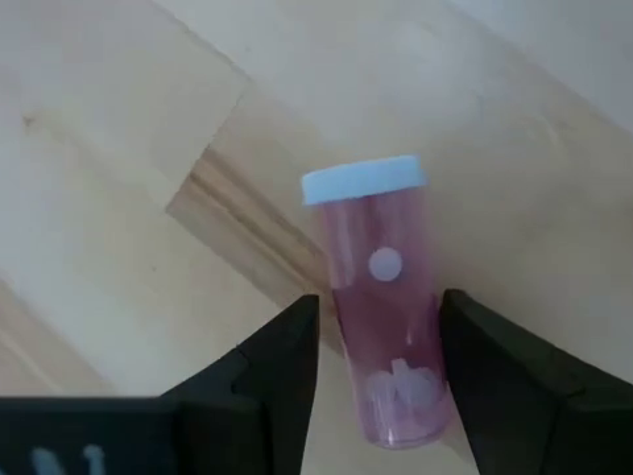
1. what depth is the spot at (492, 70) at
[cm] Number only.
9.3
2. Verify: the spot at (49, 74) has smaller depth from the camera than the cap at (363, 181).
No.
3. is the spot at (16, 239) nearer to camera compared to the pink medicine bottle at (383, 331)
No.
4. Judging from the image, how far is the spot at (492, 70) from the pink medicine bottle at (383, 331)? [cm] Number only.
6.4
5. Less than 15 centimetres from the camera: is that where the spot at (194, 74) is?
Yes.
